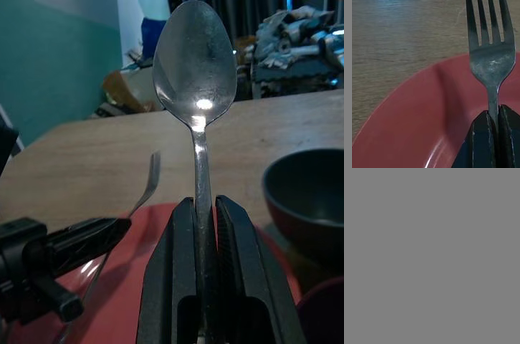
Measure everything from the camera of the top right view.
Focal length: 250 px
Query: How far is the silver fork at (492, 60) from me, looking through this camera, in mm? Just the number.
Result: 118
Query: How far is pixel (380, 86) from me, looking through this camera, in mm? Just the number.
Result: 170
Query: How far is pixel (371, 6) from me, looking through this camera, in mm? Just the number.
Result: 227
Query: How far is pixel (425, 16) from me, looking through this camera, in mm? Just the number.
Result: 225
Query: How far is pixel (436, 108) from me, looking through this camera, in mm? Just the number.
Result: 149
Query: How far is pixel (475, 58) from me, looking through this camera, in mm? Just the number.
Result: 122
